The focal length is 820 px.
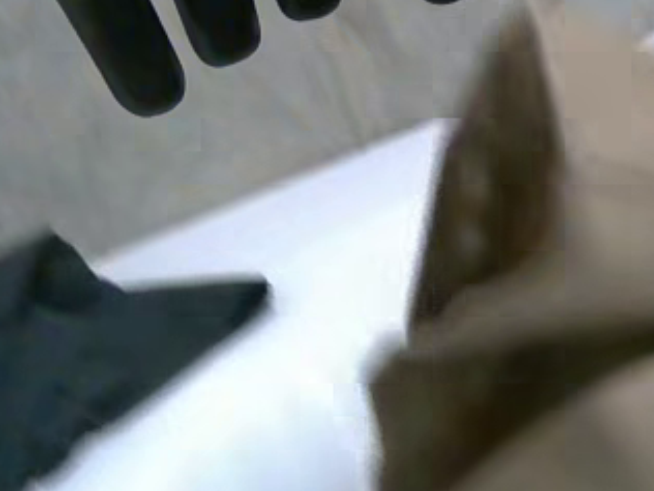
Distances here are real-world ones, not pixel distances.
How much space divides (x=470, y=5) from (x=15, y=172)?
40.7cm

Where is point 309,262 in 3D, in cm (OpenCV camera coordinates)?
(-1.0, 1.0, 51.6)

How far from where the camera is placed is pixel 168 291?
480 millimetres

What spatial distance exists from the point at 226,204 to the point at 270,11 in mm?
166

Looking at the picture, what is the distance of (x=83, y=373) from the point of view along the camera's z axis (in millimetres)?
418

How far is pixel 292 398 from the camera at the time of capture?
37.3 centimetres

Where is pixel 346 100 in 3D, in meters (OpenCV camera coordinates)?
(0.018, -0.127, 0.716)

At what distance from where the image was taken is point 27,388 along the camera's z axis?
1.342ft

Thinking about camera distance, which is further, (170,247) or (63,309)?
(170,247)

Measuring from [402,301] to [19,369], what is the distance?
0.191 m

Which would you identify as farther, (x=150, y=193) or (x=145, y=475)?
(x=150, y=193)

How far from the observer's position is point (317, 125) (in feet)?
2.348

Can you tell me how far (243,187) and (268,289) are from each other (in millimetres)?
274

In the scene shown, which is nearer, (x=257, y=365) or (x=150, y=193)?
(x=257, y=365)

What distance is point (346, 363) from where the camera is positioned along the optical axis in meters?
0.381

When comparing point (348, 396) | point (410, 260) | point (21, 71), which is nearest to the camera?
point (348, 396)

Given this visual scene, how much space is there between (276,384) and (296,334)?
0.044 m

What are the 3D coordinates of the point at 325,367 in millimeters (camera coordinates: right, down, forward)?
(0, 57, 386)

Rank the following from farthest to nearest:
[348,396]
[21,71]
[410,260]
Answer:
[21,71], [410,260], [348,396]

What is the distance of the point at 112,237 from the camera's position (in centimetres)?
69.9

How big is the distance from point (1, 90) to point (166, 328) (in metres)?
0.303

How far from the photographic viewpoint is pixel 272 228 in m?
0.611

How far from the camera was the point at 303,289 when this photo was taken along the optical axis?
0.479 meters
